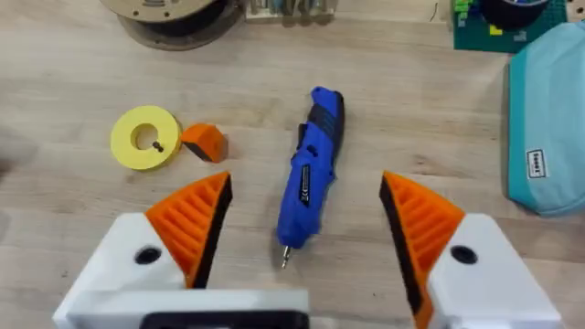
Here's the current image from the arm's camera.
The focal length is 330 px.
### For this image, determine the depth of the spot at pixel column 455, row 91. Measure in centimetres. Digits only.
45.4

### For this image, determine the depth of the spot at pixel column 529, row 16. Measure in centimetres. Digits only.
43.7

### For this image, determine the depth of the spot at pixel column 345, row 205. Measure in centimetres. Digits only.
41.8

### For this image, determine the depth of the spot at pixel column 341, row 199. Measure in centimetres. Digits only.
42.0

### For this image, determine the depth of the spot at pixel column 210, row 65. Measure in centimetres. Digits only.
47.6

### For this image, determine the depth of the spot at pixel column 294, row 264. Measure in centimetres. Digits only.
40.1

